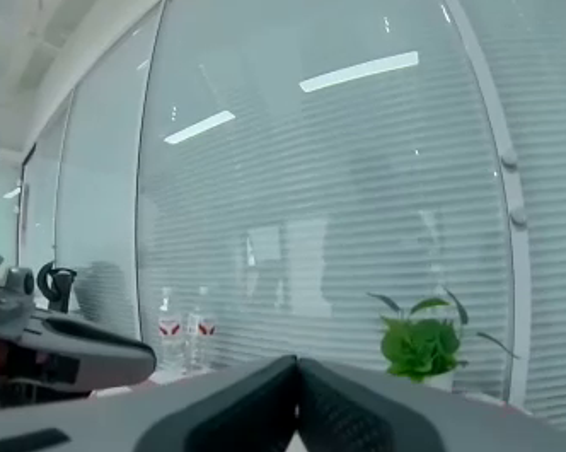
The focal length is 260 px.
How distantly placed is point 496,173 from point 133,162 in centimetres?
113.1

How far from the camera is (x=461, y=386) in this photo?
1.268 feet

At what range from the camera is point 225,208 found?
69.4 centimetres

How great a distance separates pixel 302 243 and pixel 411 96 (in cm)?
40.6

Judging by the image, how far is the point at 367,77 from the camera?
52.8cm

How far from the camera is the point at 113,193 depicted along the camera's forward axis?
3.268 feet

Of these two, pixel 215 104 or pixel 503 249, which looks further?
pixel 215 104

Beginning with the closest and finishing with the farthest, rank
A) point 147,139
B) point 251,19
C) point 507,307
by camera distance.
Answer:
point 507,307, point 251,19, point 147,139

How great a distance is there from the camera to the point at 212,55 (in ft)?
2.56

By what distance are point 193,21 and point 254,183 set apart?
80.5 centimetres

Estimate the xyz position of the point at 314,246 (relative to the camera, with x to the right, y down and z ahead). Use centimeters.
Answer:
(7.0, 4.6, 56.8)

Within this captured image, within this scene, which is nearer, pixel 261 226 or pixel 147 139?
pixel 261 226

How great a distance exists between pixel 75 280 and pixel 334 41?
5.229 feet

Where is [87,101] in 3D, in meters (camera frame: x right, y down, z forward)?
(-1.209, -0.767, 1.312)

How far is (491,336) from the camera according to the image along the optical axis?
37.4cm

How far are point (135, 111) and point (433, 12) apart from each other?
1.10 meters

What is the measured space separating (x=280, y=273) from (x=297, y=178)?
23.0 centimetres

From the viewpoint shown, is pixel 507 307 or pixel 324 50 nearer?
pixel 507 307

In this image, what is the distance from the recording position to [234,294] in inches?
26.15

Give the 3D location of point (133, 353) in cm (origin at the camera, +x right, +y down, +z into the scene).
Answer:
(-11.1, 9.2, 16.4)

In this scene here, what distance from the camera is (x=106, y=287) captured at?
0.99 m

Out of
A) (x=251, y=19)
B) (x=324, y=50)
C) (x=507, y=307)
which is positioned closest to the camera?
(x=507, y=307)

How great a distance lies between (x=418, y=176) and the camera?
46.9 centimetres
